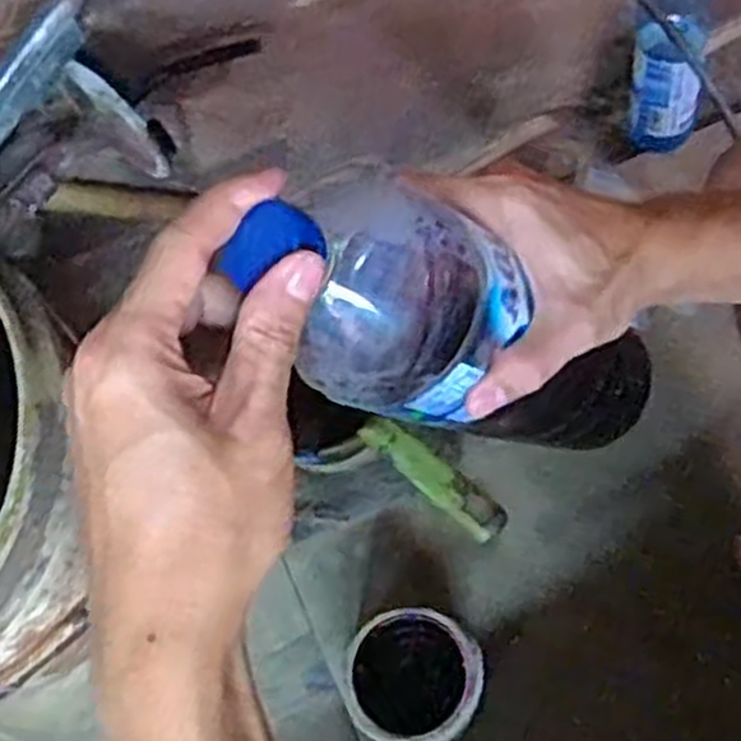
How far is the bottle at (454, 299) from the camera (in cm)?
44.1
